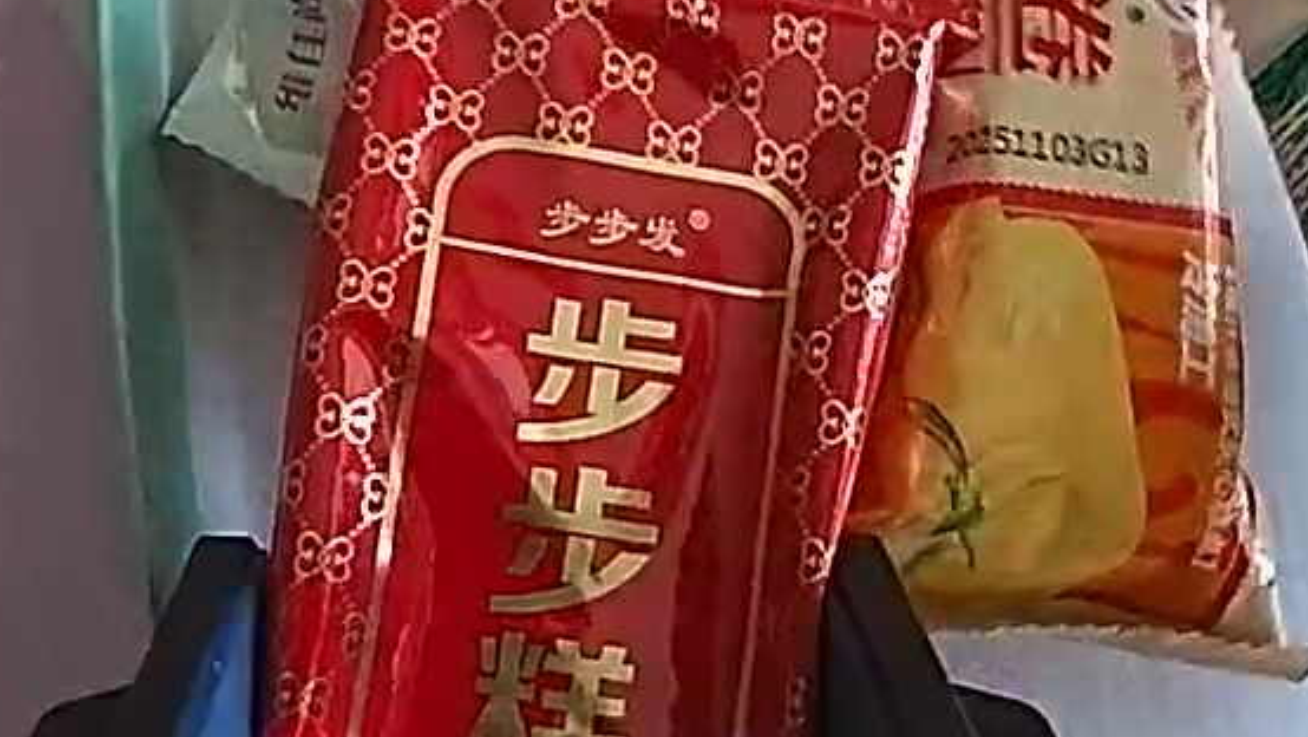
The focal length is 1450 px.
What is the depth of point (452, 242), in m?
0.120
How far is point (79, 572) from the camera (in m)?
0.151
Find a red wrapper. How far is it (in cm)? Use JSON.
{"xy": [617, 187], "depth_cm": 12.1}
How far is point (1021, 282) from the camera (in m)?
0.127
